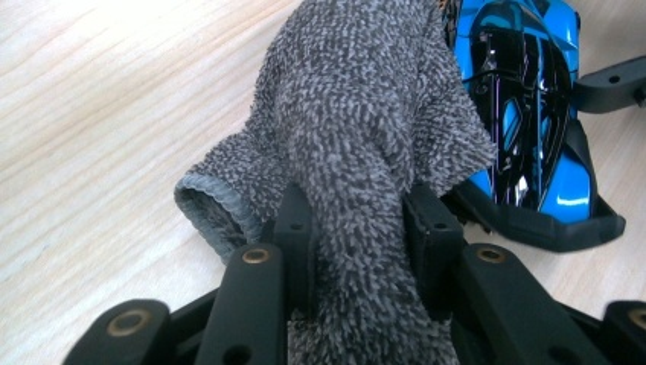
whether the grey terry cloth located at (366, 114) is farther from the viewer than the spot at (76, 327)
Answer:
no
what depth is the spot at (25, 336) at
Report lengths in millimeters. Roughly is fine. Tell me briefly.
Answer:
Depth: 105 millimeters.
What's the depth of the spot at (357, 169) in this frame? Report lengths in millimeters. Roughly is fine. Tell me briefly.
Answer:
About 75 millimeters from the camera.
